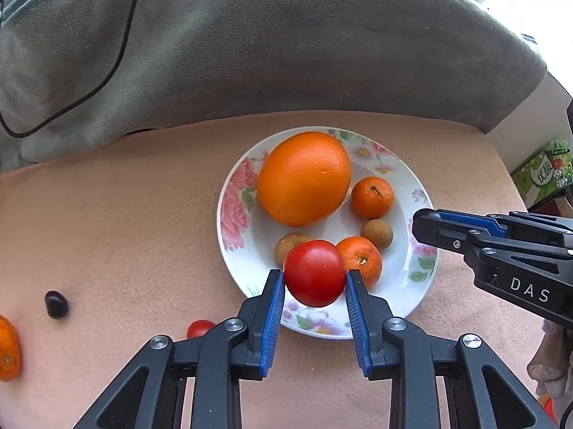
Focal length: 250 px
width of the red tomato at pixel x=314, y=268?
1.1 inches
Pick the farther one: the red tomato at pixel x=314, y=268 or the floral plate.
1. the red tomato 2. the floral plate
2. the floral plate
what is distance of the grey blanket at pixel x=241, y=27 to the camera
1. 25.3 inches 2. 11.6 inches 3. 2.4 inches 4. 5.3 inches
4. 5.3 inches
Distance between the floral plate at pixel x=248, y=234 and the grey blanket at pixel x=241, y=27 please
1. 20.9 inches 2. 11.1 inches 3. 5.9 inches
3. 5.9 inches
